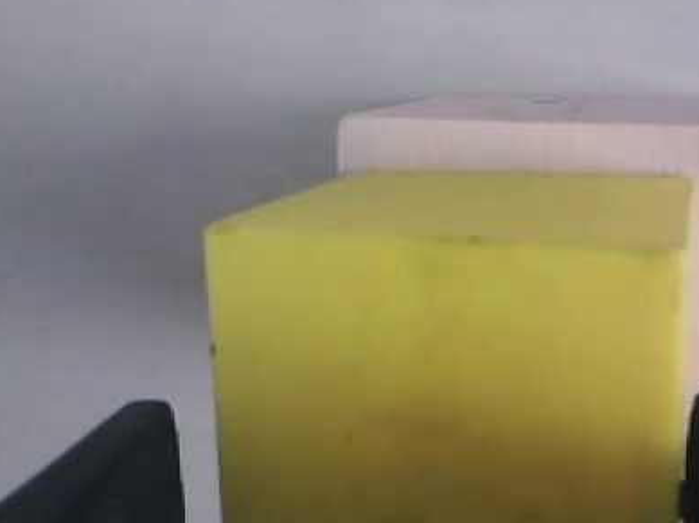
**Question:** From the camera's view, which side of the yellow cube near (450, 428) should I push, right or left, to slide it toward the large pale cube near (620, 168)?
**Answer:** left

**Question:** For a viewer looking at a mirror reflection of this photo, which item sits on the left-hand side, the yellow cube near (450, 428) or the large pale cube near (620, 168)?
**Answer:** the large pale cube

